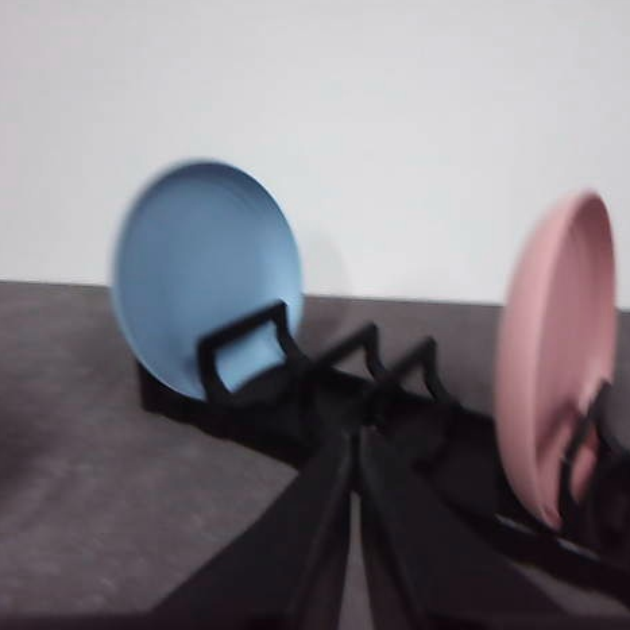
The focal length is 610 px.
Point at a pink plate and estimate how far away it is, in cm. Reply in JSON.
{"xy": [559, 323], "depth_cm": 40.1}
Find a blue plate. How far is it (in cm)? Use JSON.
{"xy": [208, 252], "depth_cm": 52.8}
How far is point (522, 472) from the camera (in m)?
0.307
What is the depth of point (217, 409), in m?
0.473
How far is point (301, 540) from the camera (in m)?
0.082
